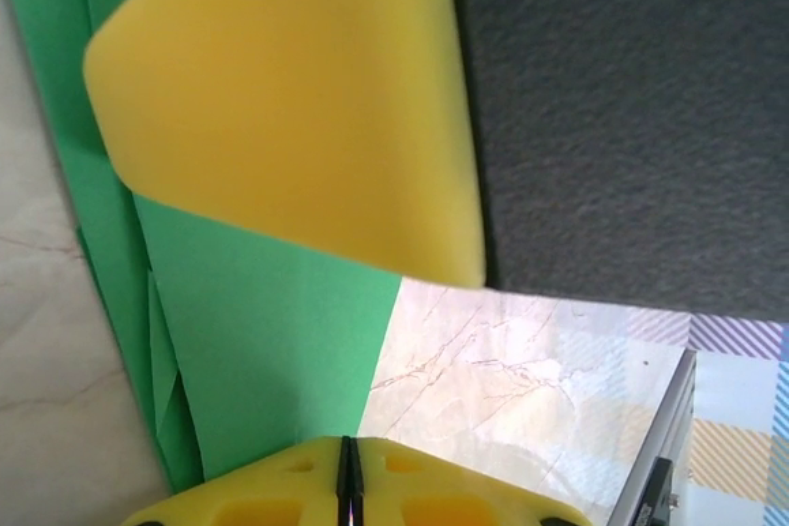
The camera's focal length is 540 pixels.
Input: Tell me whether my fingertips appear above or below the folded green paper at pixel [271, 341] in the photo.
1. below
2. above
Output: 1
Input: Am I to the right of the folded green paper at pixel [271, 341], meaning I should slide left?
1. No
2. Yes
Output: 2
